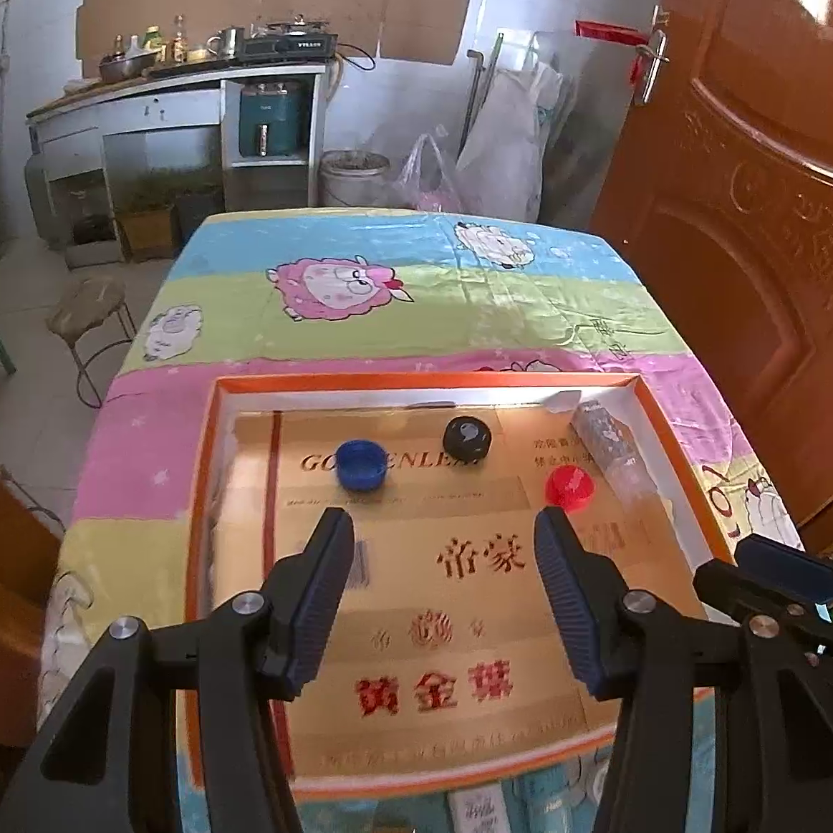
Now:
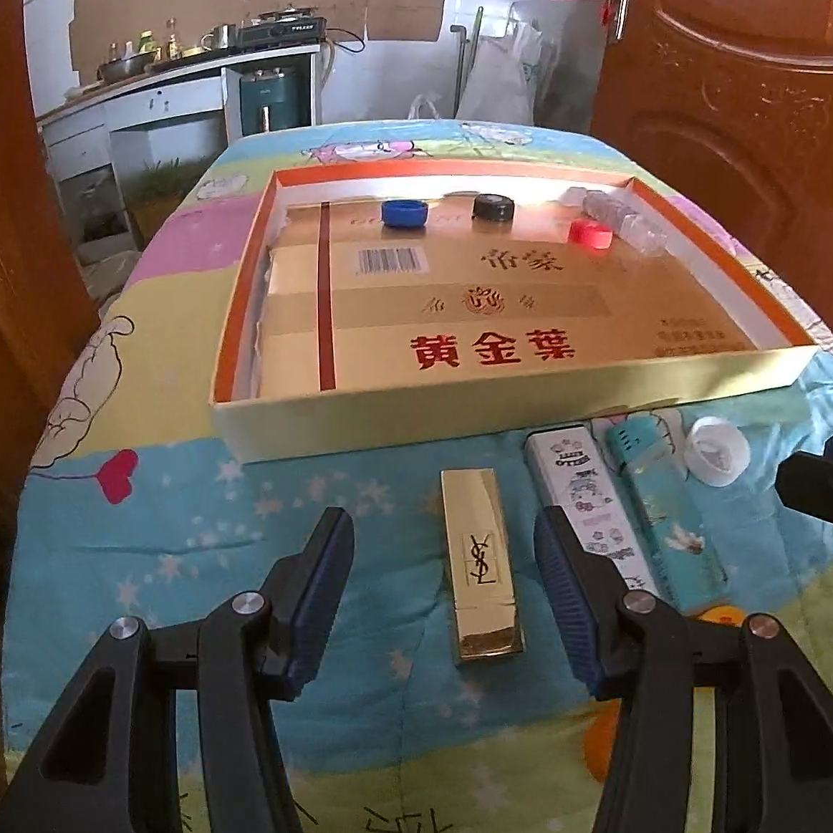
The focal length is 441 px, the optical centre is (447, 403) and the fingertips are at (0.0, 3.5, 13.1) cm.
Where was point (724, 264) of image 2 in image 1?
[702, 518]
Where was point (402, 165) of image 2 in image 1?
[367, 377]
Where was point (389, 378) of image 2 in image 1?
[333, 724]
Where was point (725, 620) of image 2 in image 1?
out of view
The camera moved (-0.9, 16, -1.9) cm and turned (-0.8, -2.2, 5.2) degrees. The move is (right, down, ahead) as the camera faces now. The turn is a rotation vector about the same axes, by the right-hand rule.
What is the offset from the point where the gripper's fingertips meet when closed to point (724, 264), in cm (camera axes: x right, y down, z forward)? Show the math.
In image 1: (702, 518)
Lens distortion: too large to triangulate
Depth by eye ≈ 25.0 cm
Right of the camera ≈ 19.2 cm
Down from the camera ≈ -9.6 cm
Offset = (right, down, depth) − fingertips = (19.2, -9.6, 25.0) − (0.0, 3.5, 13.1) = (19.2, -13.1, 11.9) cm
Between the fingers? no
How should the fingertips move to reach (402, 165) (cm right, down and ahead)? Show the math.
In image 1: (367, 377)
Lens distortion: too large to triangulate
Depth by eye ≈ 28.9 cm
Right of the camera ≈ -3.3 cm
Down from the camera ≈ -17.5 cm
Offset = (right, down, depth) − fingertips = (-3.3, -17.5, 28.9) − (0.0, 3.5, 13.1) = (-3.3, -21.0, 15.8) cm
Between the fingers? no
